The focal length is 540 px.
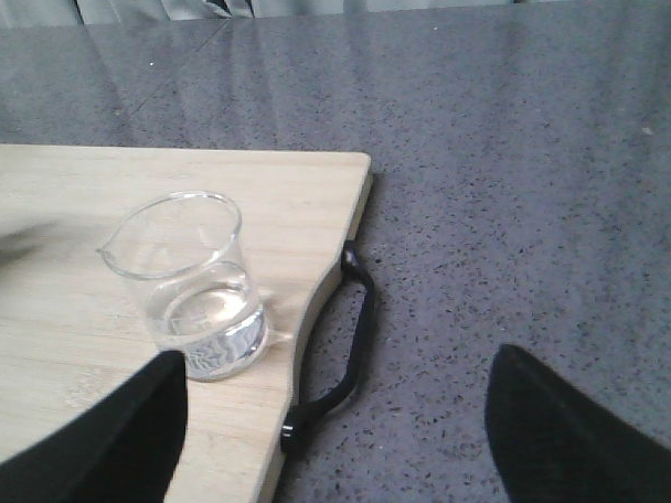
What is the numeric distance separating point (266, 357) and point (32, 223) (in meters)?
0.19

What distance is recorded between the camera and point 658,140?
33.7 centimetres

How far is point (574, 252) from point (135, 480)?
0.24 meters

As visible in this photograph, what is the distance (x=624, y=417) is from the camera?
202mm

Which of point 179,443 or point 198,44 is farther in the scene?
point 198,44

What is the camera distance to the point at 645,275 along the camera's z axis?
25.4cm

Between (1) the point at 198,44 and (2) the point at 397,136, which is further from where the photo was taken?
(1) the point at 198,44

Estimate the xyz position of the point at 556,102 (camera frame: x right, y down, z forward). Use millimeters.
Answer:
(161, -109, 391)

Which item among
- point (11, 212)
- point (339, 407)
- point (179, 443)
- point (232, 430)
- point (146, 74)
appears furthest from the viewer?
point (146, 74)

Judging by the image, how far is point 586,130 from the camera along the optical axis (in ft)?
1.17

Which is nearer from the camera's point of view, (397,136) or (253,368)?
(253,368)

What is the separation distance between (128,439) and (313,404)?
4.98 inches

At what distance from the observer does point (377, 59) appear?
492mm

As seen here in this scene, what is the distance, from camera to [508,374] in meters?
0.10

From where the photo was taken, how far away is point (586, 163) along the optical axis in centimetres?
32.7

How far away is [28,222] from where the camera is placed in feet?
1.05

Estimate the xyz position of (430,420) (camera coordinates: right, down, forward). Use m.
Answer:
(0.037, 0.065, 0.211)

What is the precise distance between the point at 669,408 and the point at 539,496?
143mm

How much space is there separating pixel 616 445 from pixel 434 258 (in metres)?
0.20

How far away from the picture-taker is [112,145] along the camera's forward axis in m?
0.42

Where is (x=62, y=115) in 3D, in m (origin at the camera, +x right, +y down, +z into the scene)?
(-0.236, -0.118, 0.473)

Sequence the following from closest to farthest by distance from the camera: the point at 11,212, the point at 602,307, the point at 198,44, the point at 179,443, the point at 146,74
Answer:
the point at 179,443 < the point at 602,307 < the point at 11,212 < the point at 146,74 < the point at 198,44

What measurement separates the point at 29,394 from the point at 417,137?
0.27 meters
